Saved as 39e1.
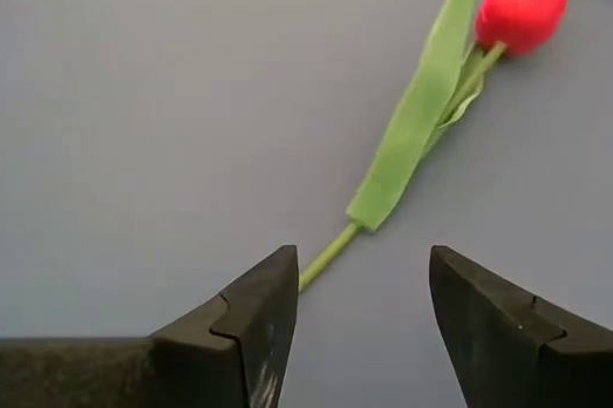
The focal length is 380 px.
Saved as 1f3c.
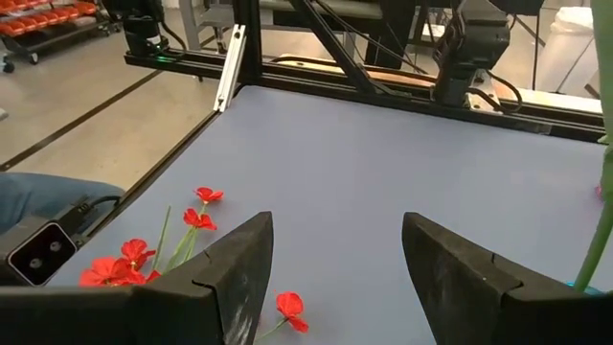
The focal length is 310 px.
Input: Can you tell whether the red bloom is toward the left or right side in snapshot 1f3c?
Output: left
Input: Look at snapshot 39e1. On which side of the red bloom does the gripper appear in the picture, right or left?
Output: left
